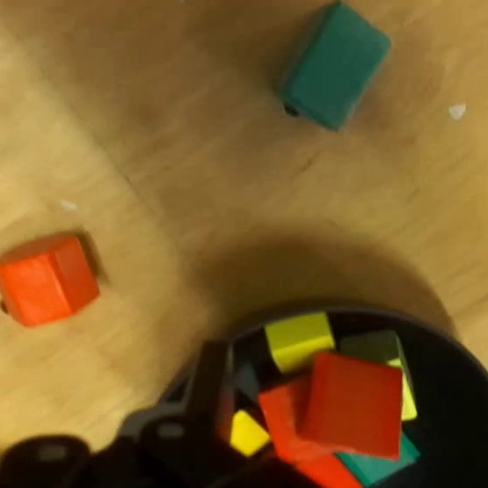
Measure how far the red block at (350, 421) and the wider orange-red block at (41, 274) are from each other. roughly 14.3 cm
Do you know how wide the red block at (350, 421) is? 4.0 cm or so.
